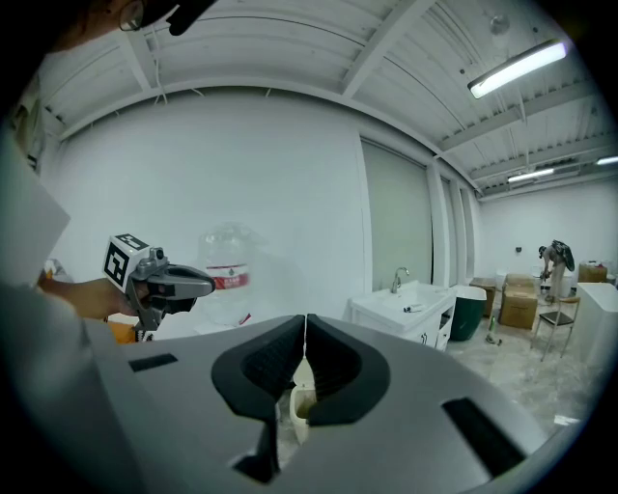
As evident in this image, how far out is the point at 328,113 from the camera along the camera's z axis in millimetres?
1290

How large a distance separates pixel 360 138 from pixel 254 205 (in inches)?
63.48

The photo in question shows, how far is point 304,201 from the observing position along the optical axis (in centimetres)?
113.5

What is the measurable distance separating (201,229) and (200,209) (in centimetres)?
13.9

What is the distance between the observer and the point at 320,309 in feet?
3.671

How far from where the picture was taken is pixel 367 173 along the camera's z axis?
1620mm

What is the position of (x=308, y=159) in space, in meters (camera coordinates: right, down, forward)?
(-0.033, -0.719, 1.169)

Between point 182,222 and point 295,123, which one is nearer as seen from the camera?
point 182,222

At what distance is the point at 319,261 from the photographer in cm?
114.9

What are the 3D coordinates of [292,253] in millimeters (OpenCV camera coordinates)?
(-151, 82, 1078)

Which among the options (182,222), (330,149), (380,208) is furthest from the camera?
(380,208)

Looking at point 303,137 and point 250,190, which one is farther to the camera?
point 303,137

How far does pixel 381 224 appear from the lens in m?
1.631

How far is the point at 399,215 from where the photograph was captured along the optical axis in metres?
1.781

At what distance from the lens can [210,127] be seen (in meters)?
0.892

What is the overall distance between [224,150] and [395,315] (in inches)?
68.65

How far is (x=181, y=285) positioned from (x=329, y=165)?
136.4 centimetres

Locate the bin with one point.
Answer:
(300, 406)
